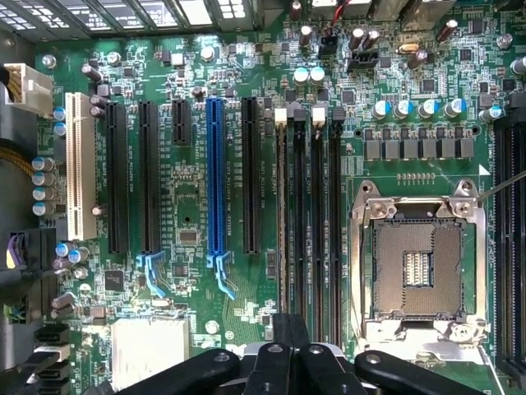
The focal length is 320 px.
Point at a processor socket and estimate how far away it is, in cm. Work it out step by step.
Location: (415, 267)
Endpoints: (417, 196), (419, 354)
Span in the image = sqrt((419 - 417)^2 + (354 - 196)^2) = 158 px
True span: about 8.9 cm
Depth = focal length * true span / span in the image = 320 * 8.9 / 158 = 18.0 cm
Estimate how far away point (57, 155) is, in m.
0.199
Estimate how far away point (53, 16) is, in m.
0.177
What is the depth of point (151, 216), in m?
0.192
